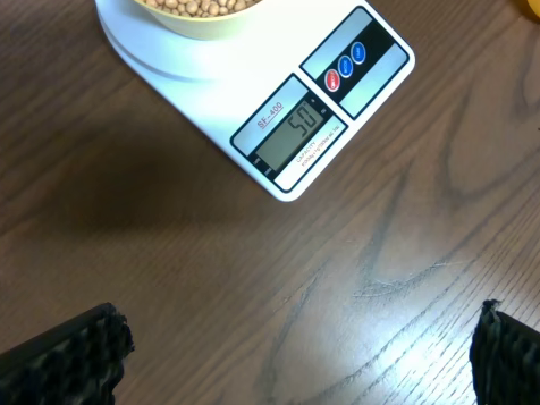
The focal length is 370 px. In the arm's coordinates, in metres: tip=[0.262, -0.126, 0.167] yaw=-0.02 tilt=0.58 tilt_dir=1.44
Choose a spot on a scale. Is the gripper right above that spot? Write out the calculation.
Scale: pixel (312, 121)
Going straight down, the gripper lands at: (284, 276)
Error right in the picture ≈ 0.018 m
Error up in the picture ≈ 0.110 m
Picture right, in the arm's axes = (cos(yaw), sin(yaw)) = (cos(-0.02), sin(-0.02)) = (1.000, -0.020)
Picture up, in the arm's axes = (-sin(yaw), cos(yaw)) = (0.020, 1.000)
Move = error right * picture right + error up * picture up = 0.018 * (1.000, -0.020) + 0.110 * (0.020, 1.000) = (0.020, 0.110) m
New position = tip + move = (0.262, -0.126) + (0.020, 0.110) = (0.282, -0.016) m
Length of the move = sqrt(0.020^2 + 0.110^2) = 0.112 m
Lined up (within 0.02 m)? 0.112 >= 0.02, so no
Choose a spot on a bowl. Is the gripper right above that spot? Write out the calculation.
Bowl: pixel (193, 23)
Going straight down, the gripper lands at: (284, 276)
Error right in the picture ≈ -0.054 m
Error up in the picture ≈ 0.143 m
Picture right, in the arm's axes = (cos(yaw), sin(yaw)) = (cos(-0.02), sin(-0.02)) = (1.000, -0.020)
Picture up, in the arm's axes = (-sin(yaw), cos(yaw)) = (0.020, 1.000)
Move = error right * picture right + error up * picture up = -0.054 * (1.000, -0.020) + 0.143 * (0.020, 1.000) = (-0.051, 0.144) m
New position = tip + move = (0.262, -0.126) + (-0.051, 0.144) = (0.211, 0.018) m
Length of the move = sqrt((-0.051)^2 + 0.144^2) = 0.153 m
Lined up (within 0.02 m)? 0.153 >= 0.02, so no
